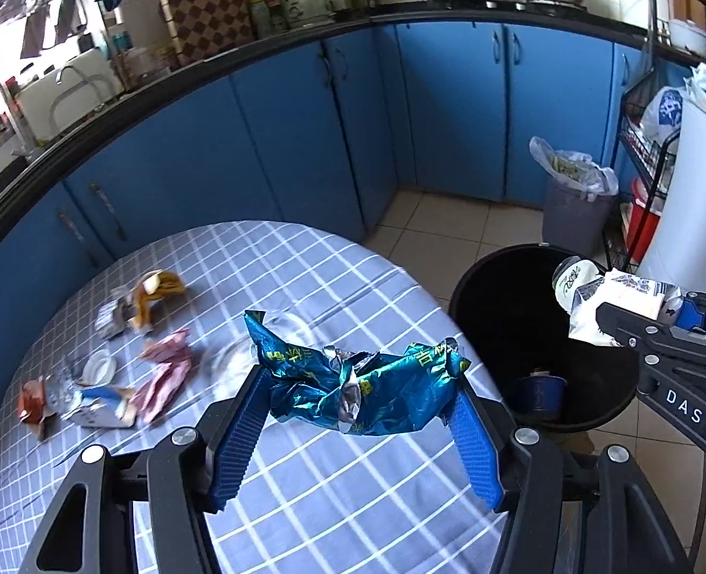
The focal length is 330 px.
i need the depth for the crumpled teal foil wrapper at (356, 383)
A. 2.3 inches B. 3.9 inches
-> B. 3.9 inches
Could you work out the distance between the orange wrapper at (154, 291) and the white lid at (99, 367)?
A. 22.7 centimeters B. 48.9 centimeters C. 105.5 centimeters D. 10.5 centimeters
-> D. 10.5 centimeters
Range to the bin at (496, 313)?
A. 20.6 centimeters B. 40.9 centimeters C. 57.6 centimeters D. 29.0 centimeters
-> B. 40.9 centimeters
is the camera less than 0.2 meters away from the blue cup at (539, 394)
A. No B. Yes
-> A. No
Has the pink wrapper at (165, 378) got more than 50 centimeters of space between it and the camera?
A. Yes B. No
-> B. No
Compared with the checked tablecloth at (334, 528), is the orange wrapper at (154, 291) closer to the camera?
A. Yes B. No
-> B. No
